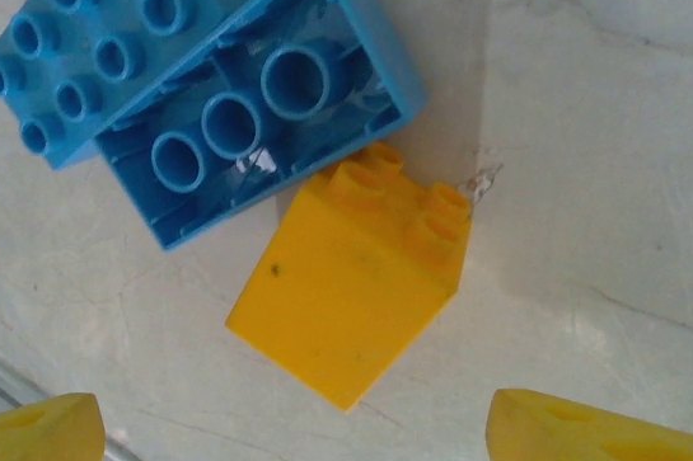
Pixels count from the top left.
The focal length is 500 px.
What forward distance along the approach axis separates the fingertips from the flipped blue brick at <260, 113>? In inches, please.
1.0 inches in the pointing direction.
Is the gripper's aim off the flipped blue brick at <260, 113> by no more than 0.86 inches?
no
